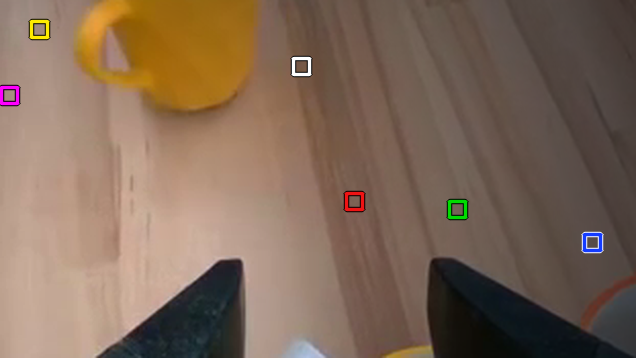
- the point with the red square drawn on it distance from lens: 14.2 inches.
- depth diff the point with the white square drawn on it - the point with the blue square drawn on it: 2.2 inches.
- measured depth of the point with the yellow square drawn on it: 16.7 inches.
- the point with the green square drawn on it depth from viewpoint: 14.1 inches.
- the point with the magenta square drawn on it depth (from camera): 15.7 inches.
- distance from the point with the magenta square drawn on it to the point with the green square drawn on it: 10.9 inches.
